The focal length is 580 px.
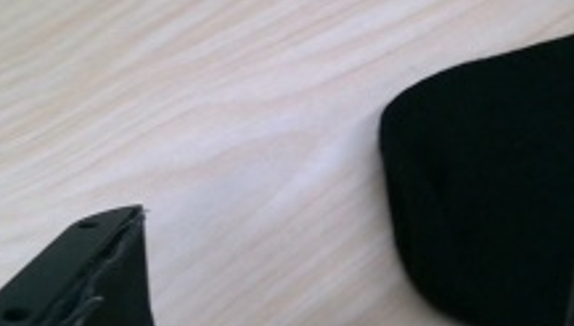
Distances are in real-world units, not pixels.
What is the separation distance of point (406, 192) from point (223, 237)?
5.4 cm

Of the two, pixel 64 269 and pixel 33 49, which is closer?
pixel 64 269

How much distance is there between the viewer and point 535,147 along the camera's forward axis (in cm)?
17.0

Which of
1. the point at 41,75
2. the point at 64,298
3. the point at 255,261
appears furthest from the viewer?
the point at 41,75

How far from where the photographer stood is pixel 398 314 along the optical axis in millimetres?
153

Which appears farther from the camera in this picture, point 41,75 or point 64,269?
point 41,75

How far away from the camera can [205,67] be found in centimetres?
18.6

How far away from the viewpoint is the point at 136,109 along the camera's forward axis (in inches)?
7.09

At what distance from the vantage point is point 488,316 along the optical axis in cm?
15.0

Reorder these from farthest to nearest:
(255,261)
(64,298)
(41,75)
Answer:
(41,75)
(255,261)
(64,298)

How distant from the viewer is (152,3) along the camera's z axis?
197 mm

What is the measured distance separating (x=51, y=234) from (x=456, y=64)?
13.4cm

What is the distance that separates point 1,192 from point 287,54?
0.313 feet

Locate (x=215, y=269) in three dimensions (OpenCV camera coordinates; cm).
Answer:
(-2.0, 3.0, 15.9)

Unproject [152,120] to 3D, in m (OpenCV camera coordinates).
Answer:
(-0.041, -0.013, 0.179)

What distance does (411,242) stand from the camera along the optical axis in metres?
0.16

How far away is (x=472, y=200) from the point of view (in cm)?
16.3

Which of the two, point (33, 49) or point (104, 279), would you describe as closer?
point (104, 279)

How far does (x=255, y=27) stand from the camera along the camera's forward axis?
0.19m

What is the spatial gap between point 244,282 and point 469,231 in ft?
0.21

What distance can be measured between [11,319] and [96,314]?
0.01 meters

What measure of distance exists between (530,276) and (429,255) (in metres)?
0.03

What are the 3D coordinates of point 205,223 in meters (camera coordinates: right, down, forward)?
(-0.023, 0.018, 0.164)
